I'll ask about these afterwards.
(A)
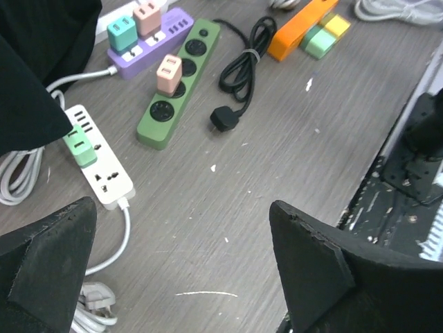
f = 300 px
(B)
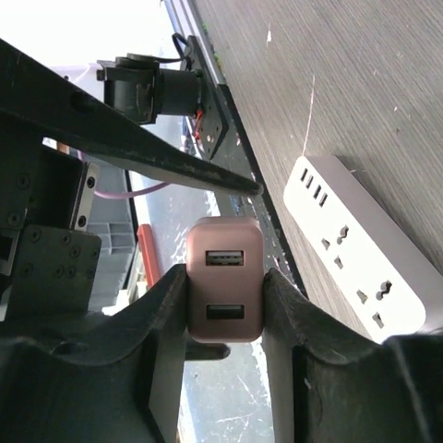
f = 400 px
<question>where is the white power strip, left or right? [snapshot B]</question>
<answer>Right.</answer>
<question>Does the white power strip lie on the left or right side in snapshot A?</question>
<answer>Left.</answer>
